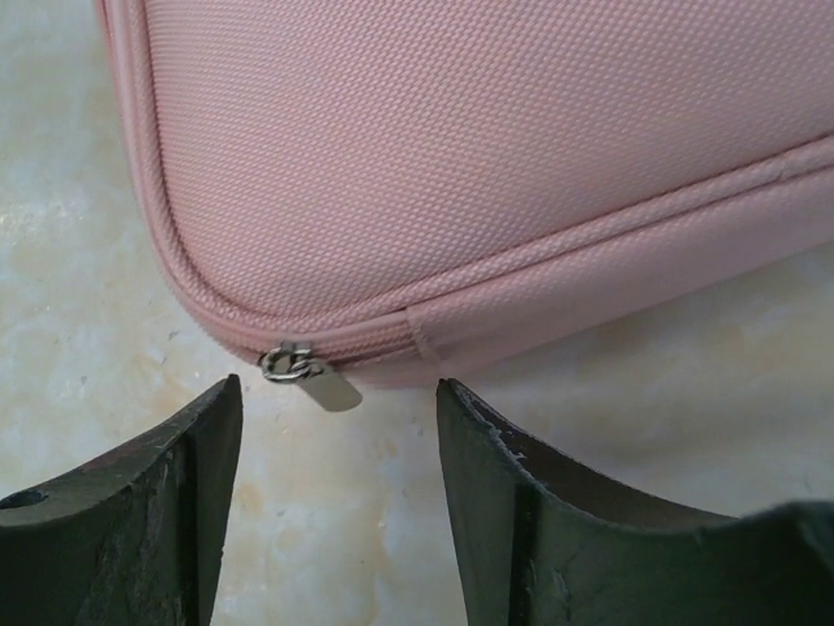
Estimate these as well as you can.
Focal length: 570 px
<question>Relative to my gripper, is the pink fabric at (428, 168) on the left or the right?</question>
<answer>Right</answer>
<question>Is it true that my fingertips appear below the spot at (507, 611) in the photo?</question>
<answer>No</answer>
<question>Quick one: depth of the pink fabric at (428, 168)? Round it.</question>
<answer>4 in</answer>
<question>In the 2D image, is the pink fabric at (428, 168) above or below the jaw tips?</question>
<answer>Above</answer>
